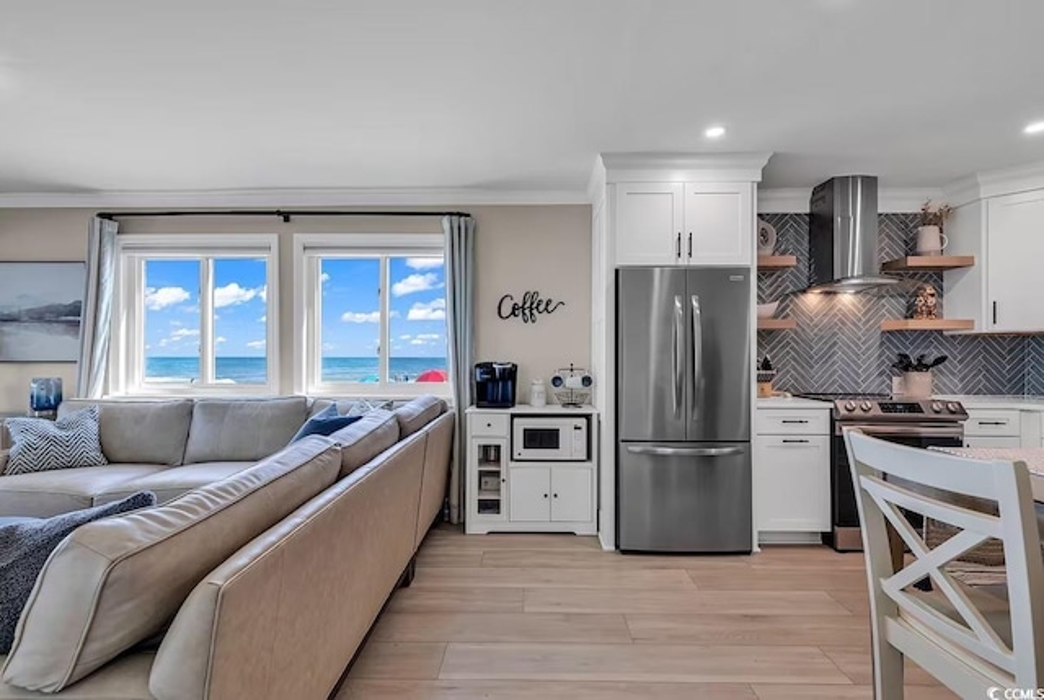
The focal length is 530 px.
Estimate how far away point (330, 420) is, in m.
2.773
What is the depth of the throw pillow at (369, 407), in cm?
369.7
